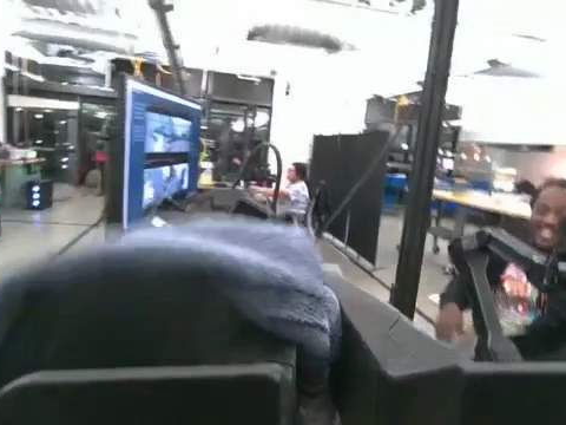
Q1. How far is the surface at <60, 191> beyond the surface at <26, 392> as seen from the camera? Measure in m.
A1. roughly 6.100 m

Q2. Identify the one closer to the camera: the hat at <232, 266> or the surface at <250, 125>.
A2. the hat at <232, 266>

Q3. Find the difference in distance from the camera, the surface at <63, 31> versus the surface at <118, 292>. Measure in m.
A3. roughly 4.877 m

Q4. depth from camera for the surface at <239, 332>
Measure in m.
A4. roughly 0.071 m

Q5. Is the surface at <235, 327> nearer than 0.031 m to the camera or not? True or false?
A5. false

